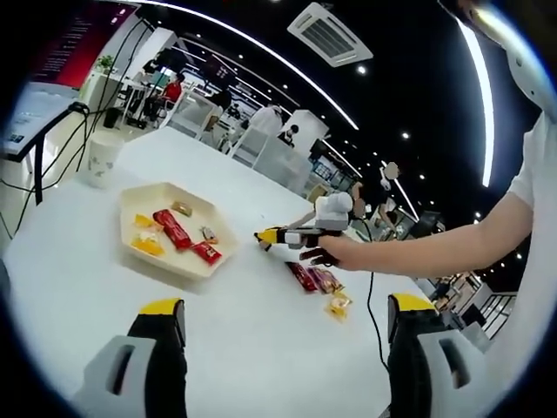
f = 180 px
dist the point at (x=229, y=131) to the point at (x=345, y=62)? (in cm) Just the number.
200.2
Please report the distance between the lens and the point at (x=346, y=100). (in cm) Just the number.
348.0
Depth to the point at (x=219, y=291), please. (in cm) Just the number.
23.4
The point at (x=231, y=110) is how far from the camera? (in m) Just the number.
5.281
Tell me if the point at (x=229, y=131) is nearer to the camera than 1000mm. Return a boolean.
false
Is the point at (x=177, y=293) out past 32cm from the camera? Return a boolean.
false
